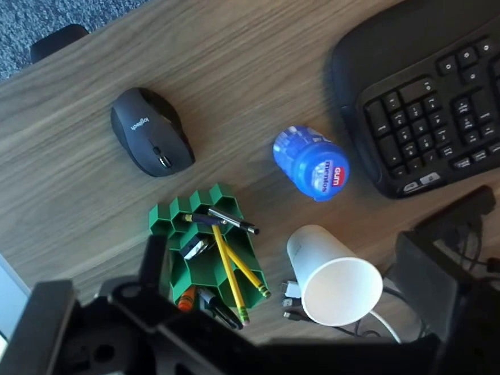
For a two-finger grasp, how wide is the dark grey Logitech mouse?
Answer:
about 6.7 cm
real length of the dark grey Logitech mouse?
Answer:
about 10.1 cm
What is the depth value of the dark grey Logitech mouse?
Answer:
about 43.0 cm
